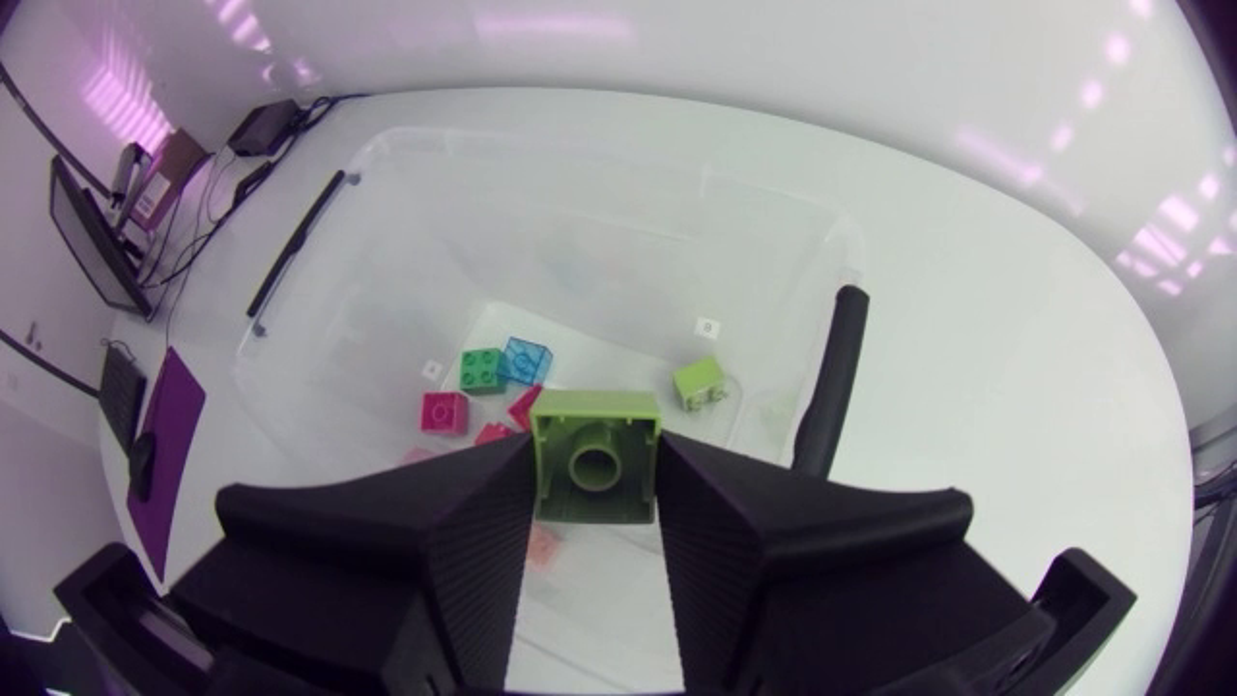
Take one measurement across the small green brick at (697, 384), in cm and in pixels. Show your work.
Physical span: about 3.3 cm
Opposite edges: (679, 394), (724, 372)
Span in pixels = sqrt((724 - 679)^2 + (394 - 372)^2) = 50 px
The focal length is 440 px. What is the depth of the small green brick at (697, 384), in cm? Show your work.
Distance = focal length * physical span / span in pixels = 440 * 3.3 / 50 = 29.0 cm
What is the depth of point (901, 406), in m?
0.27
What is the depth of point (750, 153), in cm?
39.4
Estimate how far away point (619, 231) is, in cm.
22.5
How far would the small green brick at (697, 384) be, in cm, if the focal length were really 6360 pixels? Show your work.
Distance = focal length * physical span / span in pixels = 6360 * 3.3 / 50 = 419.8 cm
